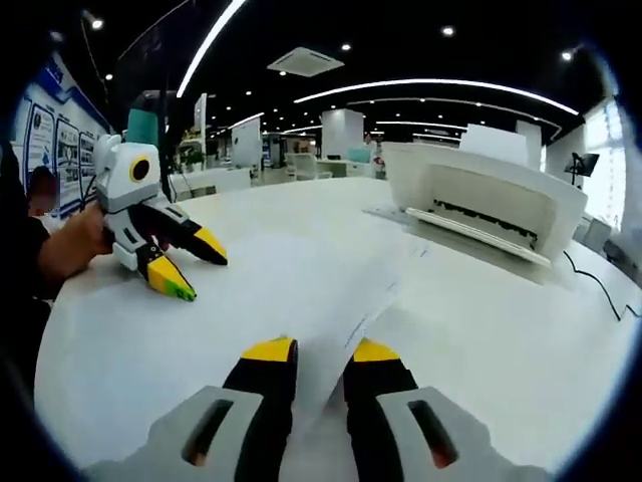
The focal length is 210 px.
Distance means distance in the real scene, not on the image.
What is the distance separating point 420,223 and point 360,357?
13.51 inches

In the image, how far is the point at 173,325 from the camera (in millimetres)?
124

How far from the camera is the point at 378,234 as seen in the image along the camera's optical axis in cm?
30.8

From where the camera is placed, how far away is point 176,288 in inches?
5.76

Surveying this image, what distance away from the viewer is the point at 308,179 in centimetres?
333.6

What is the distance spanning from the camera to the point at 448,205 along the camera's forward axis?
14.93 inches

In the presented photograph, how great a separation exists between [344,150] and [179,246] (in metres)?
5.55

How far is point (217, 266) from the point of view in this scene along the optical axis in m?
0.21

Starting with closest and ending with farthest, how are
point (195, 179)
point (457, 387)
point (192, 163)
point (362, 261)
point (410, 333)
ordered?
point (457, 387) < point (410, 333) < point (362, 261) < point (195, 179) < point (192, 163)

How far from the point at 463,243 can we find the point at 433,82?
164.29 inches

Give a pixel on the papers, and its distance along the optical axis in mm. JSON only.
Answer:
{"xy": [282, 292], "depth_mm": 176}

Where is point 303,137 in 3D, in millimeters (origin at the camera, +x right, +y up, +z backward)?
(-420, 2800, -5013)

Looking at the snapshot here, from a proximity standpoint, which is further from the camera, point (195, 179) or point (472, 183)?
point (195, 179)

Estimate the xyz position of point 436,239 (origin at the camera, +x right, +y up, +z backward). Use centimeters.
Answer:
(18.4, 0.8, -29.6)

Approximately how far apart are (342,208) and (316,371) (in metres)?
0.38

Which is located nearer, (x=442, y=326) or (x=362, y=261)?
(x=442, y=326)

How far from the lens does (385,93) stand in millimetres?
4120

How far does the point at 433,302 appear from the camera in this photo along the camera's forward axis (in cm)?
16.1

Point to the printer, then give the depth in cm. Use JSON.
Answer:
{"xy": [482, 201], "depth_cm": 30.8}
